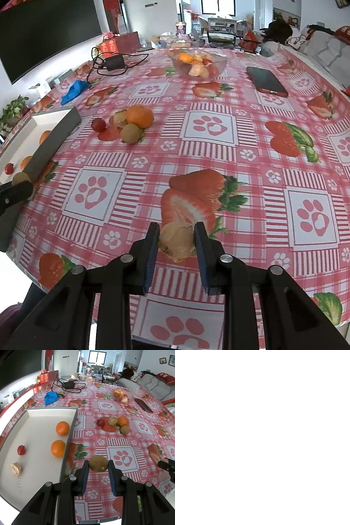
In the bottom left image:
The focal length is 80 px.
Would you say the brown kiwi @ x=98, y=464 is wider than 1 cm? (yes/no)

yes

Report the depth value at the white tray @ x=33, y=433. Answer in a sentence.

It's about 18.6 cm away.

